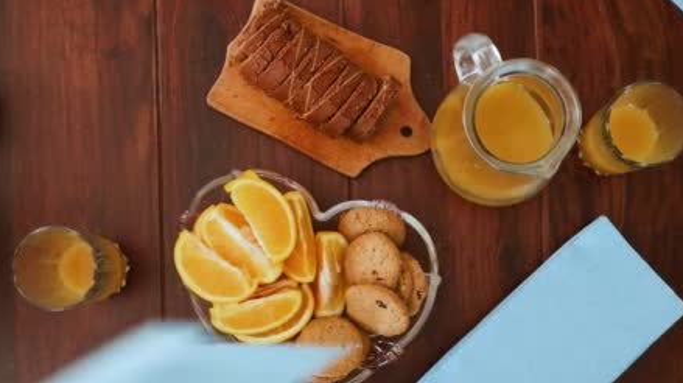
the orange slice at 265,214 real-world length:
0.091 m
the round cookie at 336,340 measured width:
0.068 m
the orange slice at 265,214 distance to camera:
0.948 m
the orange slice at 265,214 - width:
0.042 m
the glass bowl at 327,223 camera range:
1.015 m
